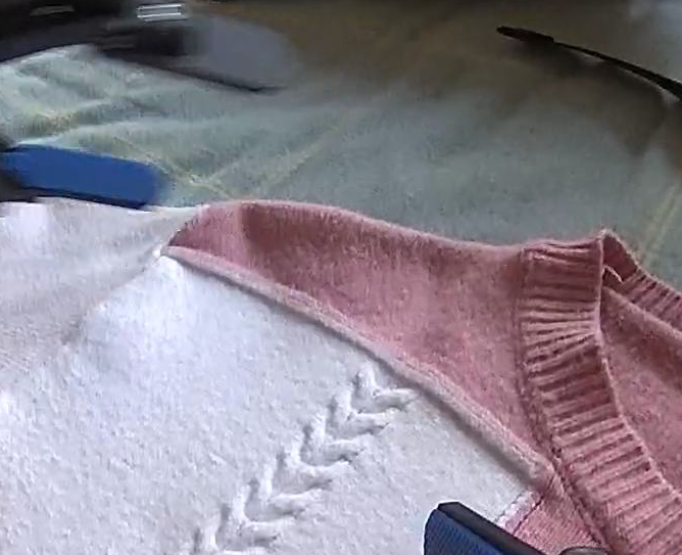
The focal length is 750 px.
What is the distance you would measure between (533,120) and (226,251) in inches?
5.88

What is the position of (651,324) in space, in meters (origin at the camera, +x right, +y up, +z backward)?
(0.098, -0.013, -0.224)

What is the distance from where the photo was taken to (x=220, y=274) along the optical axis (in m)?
0.28

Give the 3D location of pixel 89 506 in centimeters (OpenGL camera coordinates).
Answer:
(-7.4, -6.9, -21.1)

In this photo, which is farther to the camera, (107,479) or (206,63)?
(107,479)

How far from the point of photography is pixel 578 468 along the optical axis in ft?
0.63

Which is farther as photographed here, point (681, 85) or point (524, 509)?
point (681, 85)

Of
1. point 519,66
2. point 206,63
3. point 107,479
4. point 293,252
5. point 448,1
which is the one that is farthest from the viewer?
point 448,1

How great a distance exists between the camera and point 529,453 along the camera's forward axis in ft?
0.66

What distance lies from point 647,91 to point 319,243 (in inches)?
7.00

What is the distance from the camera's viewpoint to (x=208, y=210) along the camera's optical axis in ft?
0.99

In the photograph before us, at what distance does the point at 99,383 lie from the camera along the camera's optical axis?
24.8 centimetres

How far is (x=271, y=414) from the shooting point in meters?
0.23

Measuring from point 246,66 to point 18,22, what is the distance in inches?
2.38

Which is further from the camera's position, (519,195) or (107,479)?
(519,195)

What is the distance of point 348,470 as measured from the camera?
8.09 inches

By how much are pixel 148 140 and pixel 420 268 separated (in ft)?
0.59

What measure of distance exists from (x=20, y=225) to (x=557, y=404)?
0.825 feet

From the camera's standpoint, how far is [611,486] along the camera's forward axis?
18.7 cm

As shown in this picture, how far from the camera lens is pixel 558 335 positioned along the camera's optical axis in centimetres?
22.2

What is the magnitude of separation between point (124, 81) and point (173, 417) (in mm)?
268

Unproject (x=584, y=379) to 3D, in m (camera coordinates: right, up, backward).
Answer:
(0.071, -0.028, -0.209)

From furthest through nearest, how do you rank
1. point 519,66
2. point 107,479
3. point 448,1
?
point 448,1 > point 519,66 > point 107,479
